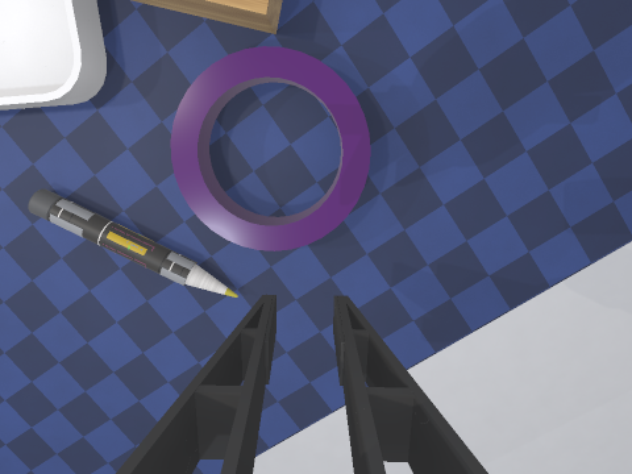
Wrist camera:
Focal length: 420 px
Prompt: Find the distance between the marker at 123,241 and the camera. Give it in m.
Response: ~0.240 m

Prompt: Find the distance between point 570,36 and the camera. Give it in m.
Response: ~0.224 m

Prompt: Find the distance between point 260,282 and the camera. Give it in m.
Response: ~0.261 m

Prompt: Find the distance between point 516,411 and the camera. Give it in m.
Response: ~1.107 m

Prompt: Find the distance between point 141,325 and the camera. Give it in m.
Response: ~0.270 m

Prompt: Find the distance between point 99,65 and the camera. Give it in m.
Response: ~0.223 m

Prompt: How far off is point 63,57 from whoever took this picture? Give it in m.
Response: ~0.227 m

